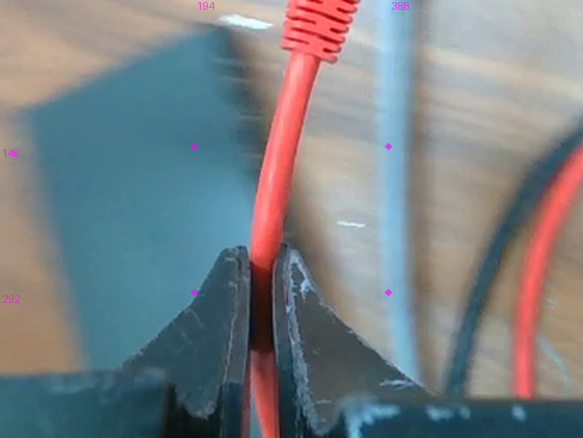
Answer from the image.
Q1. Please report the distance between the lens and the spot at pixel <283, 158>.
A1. ~5.0 in

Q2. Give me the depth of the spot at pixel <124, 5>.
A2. ~11.1 in

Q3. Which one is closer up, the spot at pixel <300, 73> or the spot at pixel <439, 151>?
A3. the spot at pixel <300, 73>

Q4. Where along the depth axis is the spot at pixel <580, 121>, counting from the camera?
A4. ~8.4 in

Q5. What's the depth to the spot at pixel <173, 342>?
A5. ~3.6 in

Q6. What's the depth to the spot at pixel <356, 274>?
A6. ~9.8 in

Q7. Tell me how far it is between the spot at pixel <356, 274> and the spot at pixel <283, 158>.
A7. ~5.1 in

